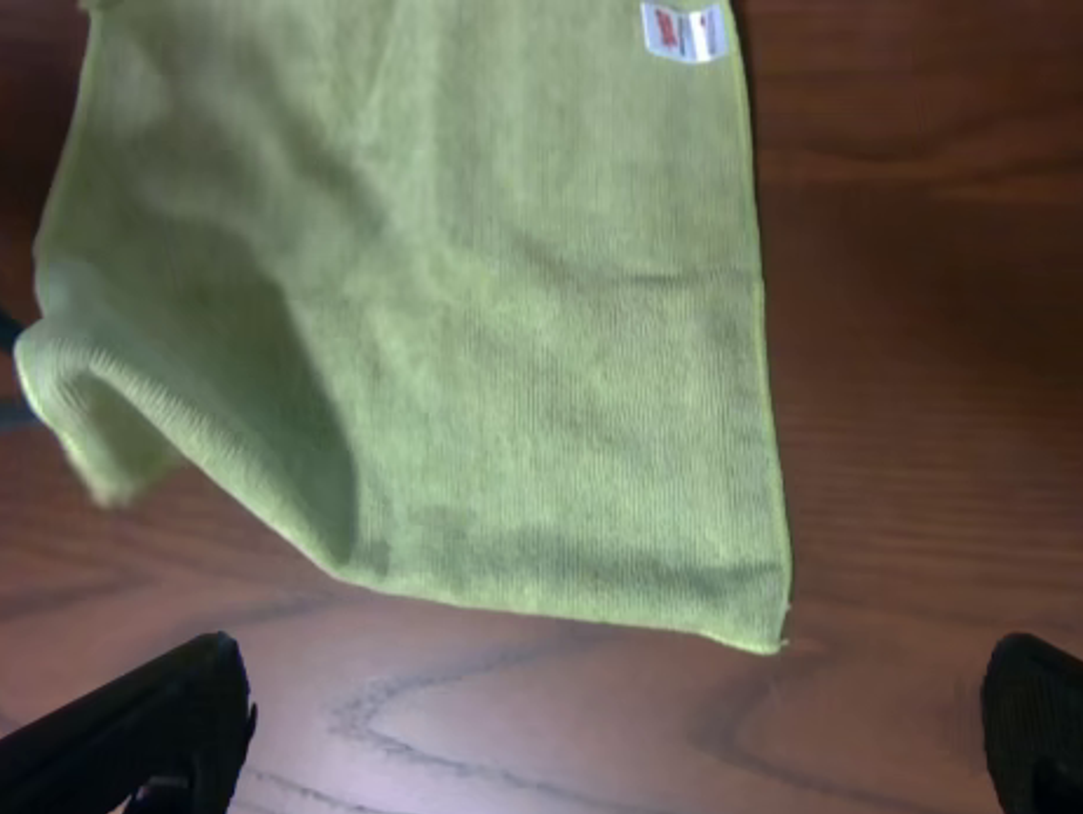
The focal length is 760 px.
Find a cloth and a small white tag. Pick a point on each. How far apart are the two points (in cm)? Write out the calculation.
Cloth: pixel (394, 249), depth ≈ 32.1 cm
Small white tag: pixel (671, 38), depth ≈ 31.9 cm
Gap in the image plane ≈ 14.7 cm
Depth gap = 32.1 - 31.9 = 0.2 cm
Total distance = sqrt(gap in the image plane^2 + depth gap^2) = sqrt(14.7^2 + 0.2^2) = 14.7 cm
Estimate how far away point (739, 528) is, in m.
0.29
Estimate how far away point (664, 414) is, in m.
0.30
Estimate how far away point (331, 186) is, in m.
0.33
